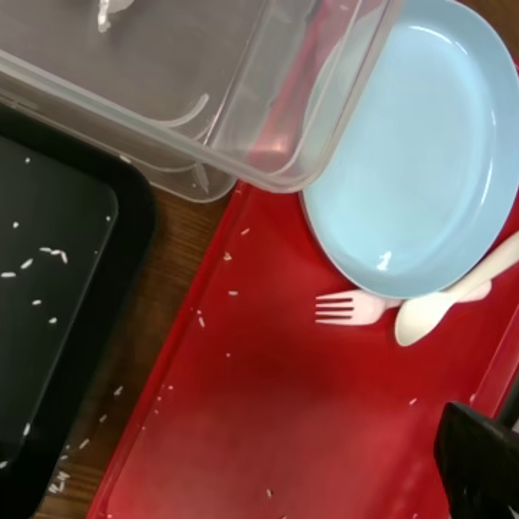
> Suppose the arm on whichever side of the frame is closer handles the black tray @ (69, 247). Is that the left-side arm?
yes
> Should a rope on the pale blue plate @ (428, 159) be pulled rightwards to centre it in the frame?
no
